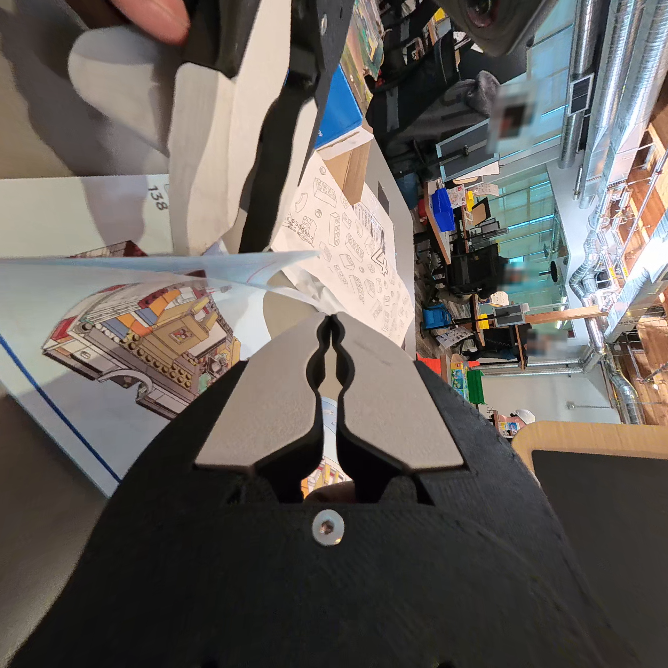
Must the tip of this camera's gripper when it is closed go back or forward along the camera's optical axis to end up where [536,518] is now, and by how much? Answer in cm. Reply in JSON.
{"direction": "back", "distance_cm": 9.0}

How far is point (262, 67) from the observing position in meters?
0.088

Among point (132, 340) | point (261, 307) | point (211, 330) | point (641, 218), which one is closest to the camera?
point (132, 340)

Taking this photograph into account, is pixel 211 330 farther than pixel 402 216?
No

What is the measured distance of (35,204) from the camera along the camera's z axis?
4.53 inches

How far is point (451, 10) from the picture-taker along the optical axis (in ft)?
0.389

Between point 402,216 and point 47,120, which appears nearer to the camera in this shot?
point 47,120

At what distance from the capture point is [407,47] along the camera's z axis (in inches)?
104.15

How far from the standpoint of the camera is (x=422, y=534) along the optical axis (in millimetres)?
49

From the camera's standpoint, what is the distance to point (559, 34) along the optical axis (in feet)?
14.188

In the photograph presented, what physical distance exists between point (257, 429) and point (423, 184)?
243.6 cm

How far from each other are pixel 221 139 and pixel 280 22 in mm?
45

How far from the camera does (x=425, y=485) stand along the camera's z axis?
0.197ft

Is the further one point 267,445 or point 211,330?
point 211,330

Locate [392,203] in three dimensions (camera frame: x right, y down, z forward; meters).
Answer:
(0.116, -0.260, 0.556)

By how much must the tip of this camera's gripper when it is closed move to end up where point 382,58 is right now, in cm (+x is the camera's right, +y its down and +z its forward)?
(5.4, -29.2, 16.1)

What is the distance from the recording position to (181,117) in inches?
3.16

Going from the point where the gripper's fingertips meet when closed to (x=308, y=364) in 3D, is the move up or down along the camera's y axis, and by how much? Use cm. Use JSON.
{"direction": "down", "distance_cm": 1.9}

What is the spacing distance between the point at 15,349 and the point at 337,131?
278 millimetres

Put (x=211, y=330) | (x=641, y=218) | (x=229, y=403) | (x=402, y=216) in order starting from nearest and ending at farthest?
(x=229, y=403) < (x=211, y=330) < (x=402, y=216) < (x=641, y=218)

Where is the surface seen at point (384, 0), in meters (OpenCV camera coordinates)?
(0.549, -3.598, 3.020)

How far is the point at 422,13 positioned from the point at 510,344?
4.515 meters

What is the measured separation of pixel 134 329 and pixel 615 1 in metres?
6.455

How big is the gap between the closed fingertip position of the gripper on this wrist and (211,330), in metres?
0.082

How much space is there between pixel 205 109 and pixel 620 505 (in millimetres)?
498

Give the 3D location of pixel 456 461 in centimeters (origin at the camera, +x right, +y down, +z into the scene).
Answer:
(2.8, 2.9, 6.5)

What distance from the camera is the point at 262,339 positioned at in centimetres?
21.1
